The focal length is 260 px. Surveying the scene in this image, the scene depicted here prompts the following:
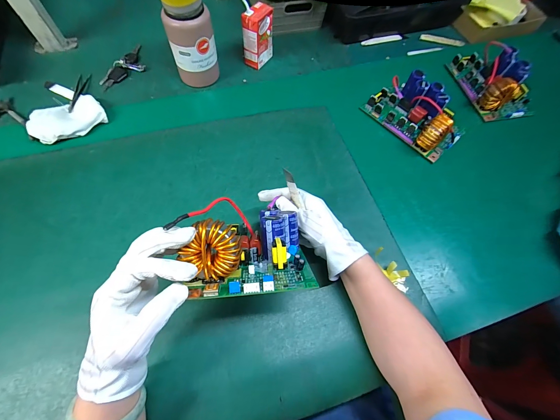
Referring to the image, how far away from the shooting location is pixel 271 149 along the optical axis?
517 millimetres

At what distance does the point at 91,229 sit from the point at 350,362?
0.446m

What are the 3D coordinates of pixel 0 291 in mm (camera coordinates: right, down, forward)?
(-398, 116, 371)

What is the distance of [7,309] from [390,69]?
2.777 feet

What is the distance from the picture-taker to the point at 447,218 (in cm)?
46.4

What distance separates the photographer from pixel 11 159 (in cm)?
47.4

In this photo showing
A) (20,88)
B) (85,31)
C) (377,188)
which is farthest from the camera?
(85,31)

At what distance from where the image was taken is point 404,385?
315mm

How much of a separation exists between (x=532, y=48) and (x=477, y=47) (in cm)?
32.8

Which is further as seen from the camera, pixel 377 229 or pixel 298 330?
pixel 377 229

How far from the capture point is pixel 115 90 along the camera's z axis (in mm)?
564

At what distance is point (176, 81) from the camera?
0.589 metres

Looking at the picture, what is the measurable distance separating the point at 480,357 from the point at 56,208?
1.331m

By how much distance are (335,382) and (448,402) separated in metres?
0.130

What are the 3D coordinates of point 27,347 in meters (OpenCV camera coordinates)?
(-0.339, 0.184, 0.350)

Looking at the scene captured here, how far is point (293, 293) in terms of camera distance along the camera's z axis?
400mm

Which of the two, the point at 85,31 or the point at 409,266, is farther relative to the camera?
the point at 85,31

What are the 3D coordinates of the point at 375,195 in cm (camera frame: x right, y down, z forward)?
(17.8, -2.7, 48.8)

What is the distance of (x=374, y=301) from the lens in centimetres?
33.6

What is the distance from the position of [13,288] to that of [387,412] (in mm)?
592

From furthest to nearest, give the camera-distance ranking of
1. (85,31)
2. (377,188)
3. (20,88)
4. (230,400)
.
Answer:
(85,31)
(20,88)
(377,188)
(230,400)

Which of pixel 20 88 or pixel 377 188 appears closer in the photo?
pixel 377 188

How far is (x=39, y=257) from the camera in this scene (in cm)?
39.7
